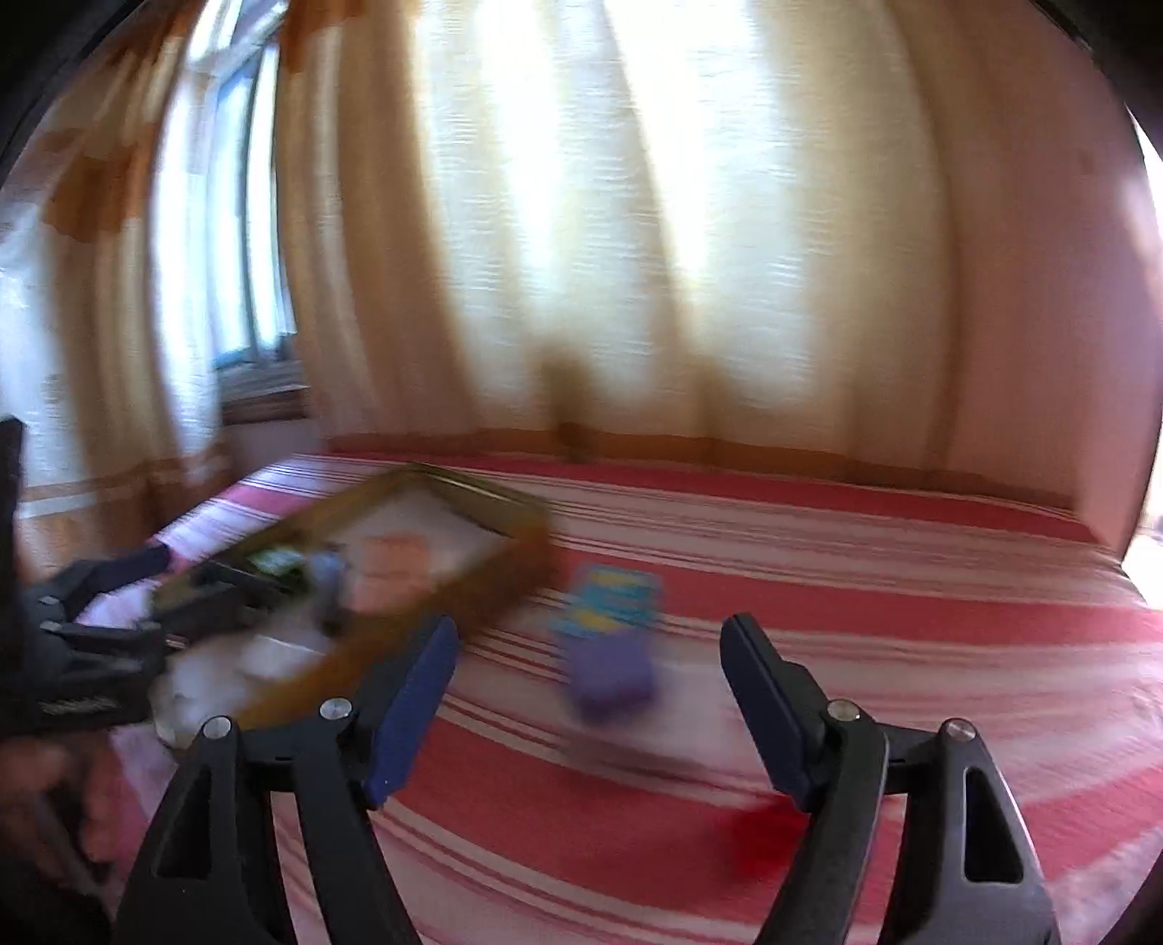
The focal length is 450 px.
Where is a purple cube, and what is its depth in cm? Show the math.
Location: (608, 667)
Edges: (568, 681), (653, 666)
Size in the image = √((653 − 568)² + (681 − 666)²) = 86 px
True size ≈ 3.5 cm
Depth = focal length × true size ÷ size in the image = 450 × 3.5 ÷ 86 = 18.3 cm
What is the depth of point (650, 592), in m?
0.245
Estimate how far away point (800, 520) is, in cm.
35.7
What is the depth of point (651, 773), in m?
0.171
